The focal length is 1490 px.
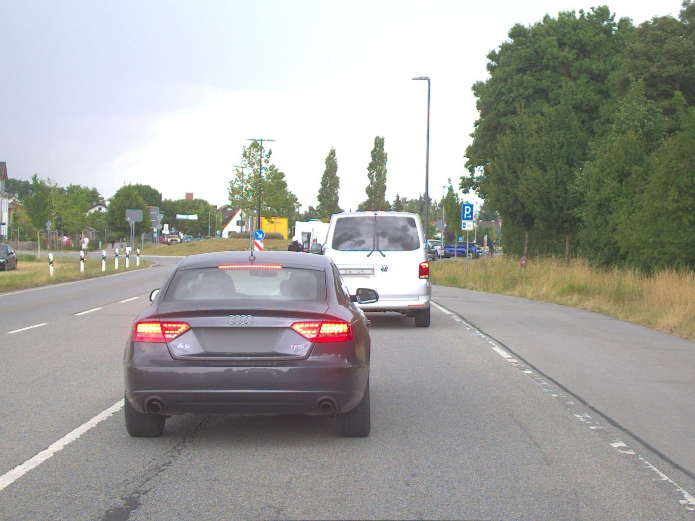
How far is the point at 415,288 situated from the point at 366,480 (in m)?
15.1

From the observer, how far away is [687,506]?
8488mm

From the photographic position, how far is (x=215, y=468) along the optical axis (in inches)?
389

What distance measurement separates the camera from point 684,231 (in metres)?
39.6

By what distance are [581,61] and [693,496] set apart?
69.9 metres

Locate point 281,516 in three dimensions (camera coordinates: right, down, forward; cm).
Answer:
(-36, 140, 823)

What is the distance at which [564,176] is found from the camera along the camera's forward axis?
58.8 metres

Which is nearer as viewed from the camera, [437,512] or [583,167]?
[437,512]

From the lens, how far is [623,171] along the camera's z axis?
50620 millimetres

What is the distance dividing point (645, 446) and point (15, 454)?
458 centimetres

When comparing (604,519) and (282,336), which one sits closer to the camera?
(604,519)

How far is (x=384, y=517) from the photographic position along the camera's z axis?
26.8 feet

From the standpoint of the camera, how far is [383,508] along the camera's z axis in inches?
331

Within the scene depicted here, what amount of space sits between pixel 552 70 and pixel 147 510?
72578 mm

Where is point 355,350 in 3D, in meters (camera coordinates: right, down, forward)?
(0.06, 0.62, 10.38)

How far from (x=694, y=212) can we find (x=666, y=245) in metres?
1.82

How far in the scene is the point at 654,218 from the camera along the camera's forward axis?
1766 inches

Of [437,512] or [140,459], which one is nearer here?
[437,512]

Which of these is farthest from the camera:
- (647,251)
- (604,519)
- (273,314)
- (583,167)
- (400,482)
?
(583,167)

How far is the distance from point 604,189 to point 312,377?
41811mm

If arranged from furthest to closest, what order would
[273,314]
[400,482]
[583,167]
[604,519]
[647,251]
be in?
[583,167] → [647,251] → [273,314] → [400,482] → [604,519]

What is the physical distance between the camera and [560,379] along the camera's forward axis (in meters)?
16.1

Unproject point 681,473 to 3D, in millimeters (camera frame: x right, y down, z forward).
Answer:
(2202, 1394, 9783)
